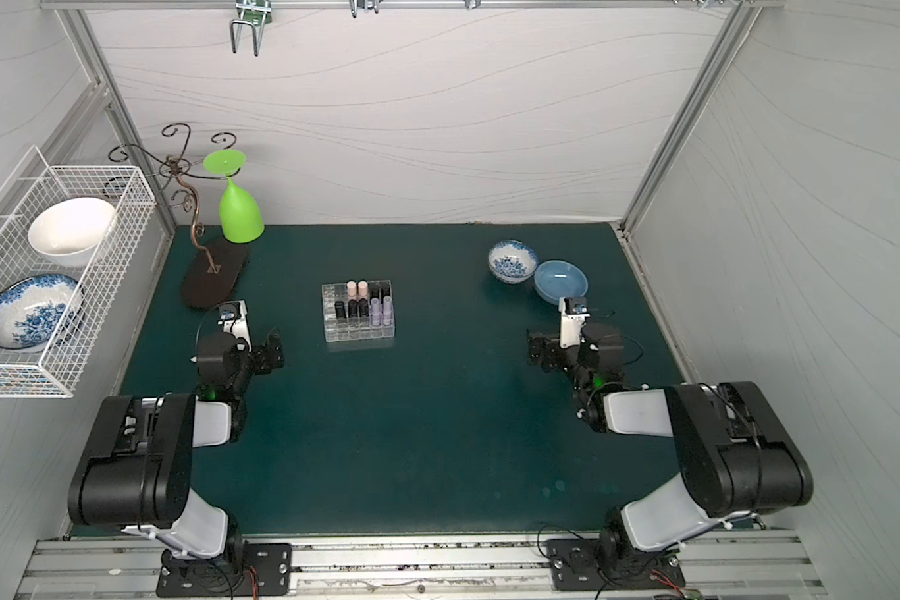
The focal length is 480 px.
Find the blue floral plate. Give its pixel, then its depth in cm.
(24, 313), 65.4 cm
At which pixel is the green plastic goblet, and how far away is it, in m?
(241, 222), 0.941 m
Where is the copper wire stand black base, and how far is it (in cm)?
(207, 283), 110.4 cm
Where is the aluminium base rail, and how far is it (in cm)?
(328, 569), 75.8 cm
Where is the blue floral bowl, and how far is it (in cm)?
(511, 261), 114.4 cm
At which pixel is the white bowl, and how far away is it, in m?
(72, 239), 0.719 m
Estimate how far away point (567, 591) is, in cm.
73.2
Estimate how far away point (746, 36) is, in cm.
88.8
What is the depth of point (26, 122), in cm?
76.6
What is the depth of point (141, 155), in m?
1.069
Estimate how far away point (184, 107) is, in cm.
100.8
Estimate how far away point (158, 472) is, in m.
0.457
